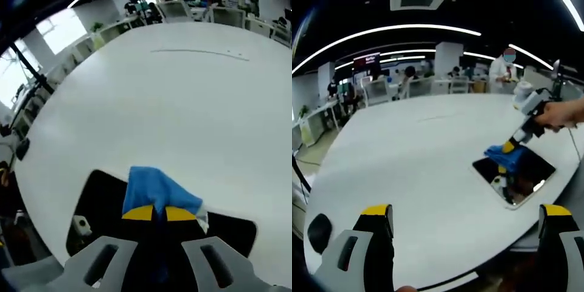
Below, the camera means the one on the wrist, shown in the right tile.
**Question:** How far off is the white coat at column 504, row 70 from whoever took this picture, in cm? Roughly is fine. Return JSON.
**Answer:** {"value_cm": 138}

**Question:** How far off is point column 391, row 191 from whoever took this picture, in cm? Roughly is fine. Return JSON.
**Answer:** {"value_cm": 27}

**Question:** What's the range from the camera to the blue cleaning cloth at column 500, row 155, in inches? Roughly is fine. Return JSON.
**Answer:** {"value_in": 13}

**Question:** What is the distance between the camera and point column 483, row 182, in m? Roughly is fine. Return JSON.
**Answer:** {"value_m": 0.28}

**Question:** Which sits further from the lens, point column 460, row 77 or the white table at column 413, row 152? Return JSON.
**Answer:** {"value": "point column 460, row 77"}

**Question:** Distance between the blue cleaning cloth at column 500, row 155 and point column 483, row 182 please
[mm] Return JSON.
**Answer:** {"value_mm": 103}

